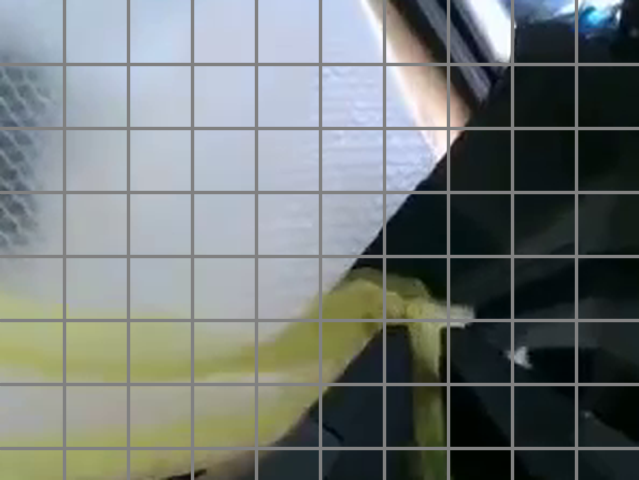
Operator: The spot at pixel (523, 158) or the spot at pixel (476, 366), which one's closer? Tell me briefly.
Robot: It looks like the spot at pixel (476, 366) is nearer.
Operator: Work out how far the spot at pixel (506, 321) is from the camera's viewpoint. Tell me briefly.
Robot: Estimated at 0.141 m.
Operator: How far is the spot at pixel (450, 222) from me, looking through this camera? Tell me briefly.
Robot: Estimated at 0.135 m.
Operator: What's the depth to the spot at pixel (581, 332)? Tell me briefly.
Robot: Its depth is about 0.151 m.
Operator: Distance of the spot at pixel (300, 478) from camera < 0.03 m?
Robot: No.
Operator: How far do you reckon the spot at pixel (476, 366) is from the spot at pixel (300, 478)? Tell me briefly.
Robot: Looks like 0.035 m.
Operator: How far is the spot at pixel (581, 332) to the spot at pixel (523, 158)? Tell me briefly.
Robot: I get 0.043 m.
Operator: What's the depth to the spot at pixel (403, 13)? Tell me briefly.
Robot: Its depth is about 0.520 m.
